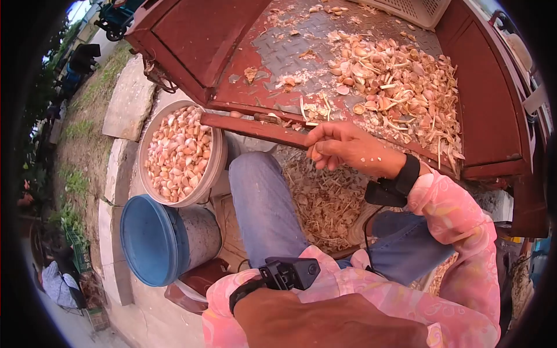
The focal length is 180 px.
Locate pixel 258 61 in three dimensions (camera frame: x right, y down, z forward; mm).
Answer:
(-62, -265, 344)

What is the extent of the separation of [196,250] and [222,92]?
51.0 cm

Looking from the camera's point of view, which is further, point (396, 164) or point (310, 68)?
point (310, 68)

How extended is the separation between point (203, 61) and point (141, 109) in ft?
3.21

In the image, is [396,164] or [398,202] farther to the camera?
[398,202]

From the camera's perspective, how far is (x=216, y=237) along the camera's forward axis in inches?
27.38

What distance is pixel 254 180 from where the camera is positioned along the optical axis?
35.3cm

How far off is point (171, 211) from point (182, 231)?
2.71 inches

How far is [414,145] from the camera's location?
0.971ft

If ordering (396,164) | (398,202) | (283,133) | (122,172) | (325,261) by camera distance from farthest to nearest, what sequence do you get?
(122,172), (325,261), (283,133), (398,202), (396,164)

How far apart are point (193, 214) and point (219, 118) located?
43.6 centimetres

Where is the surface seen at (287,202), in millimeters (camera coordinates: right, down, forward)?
(3, 55, 394)

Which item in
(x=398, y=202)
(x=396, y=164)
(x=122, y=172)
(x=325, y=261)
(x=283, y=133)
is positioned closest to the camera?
(x=396, y=164)

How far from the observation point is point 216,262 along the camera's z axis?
30.35 inches

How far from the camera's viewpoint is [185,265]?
459mm

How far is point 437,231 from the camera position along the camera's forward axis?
0.20 meters

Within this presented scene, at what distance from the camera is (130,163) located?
0.81 metres

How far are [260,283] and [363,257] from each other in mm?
285

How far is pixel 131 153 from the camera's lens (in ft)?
2.63

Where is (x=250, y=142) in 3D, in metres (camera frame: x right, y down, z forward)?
(-0.159, -0.158, 0.784)

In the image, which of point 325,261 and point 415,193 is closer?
point 415,193

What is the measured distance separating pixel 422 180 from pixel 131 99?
1454 mm

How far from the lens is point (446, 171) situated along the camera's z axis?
0.945 ft
